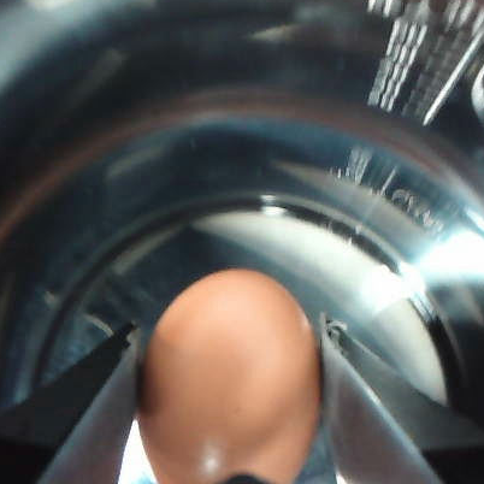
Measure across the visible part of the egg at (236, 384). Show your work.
Physical size ≈ 4.1 cm
Edge pixels: (139, 411), (320, 361)
Size in the image = √((320 − 139)² + (411 − 361)²) = 188 px
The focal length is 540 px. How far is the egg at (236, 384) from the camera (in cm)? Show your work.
Depth = focal length × physical size ÷ size in the image = 540 × 4.1 ÷ 188 = 11.8 cm
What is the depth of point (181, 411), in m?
0.108
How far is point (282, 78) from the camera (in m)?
0.156
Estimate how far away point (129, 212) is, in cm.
19.2
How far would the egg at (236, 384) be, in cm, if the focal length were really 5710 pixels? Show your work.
Depth = focal length × physical size ÷ size in the image = 5710 × 4.1 ÷ 188 = 124.5 cm
